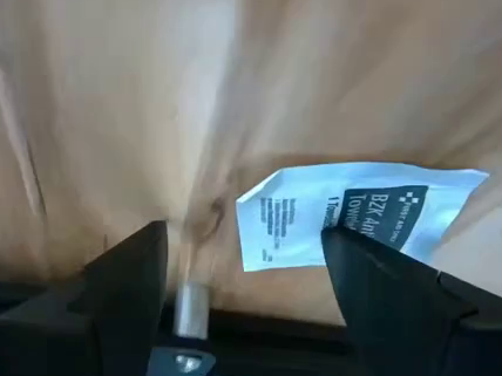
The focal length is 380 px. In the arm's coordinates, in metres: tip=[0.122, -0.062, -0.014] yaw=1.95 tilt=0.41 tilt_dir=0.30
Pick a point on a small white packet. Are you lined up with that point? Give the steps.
Small white packet: at (397, 202)
Spot straight below the gripper: (253, 242)
Offset right in the picture ≈ 0.035 m
Offset up in the picture ≈ 0.018 m
Picture right, in the arm's axes = (cos(yaw), sin(yaw)) = (cos(1.95), sin(1.95)) = (-0.370, 0.929)
Picture up, in the arm's axes = (-sin(yaw), cos(yaw)) = (-0.929, -0.370)
Move = offset right × picture right + offset up × picture up = 0.035 × (-0.370, 0.929) + 0.018 × (-0.929, -0.370) = (-0.030, 0.026) m
Goal = tip + move = (0.122, -0.062) + (-0.030, 0.026) = (0.092, -0.036) m
Distance to move = √((-0.030)² + 0.026²) = 0.040 m
Lined up (within 0.02 m)? 0.040 ≥ 0.02, so no
